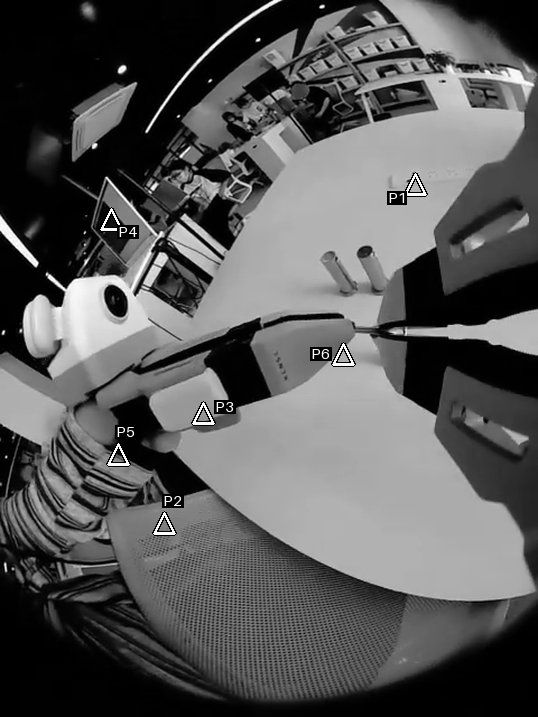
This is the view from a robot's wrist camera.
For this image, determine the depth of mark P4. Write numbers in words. five hundred twenty-one millimetres
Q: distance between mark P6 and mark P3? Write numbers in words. two hundred three millimetres
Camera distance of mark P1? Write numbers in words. three hundred one millimetres
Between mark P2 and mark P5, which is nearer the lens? mark P5
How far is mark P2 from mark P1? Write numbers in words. six hundred fifty-five millimetres
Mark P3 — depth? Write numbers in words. ninety-four millimetres
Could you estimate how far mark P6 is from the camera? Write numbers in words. two hundred sixty-four millimetres
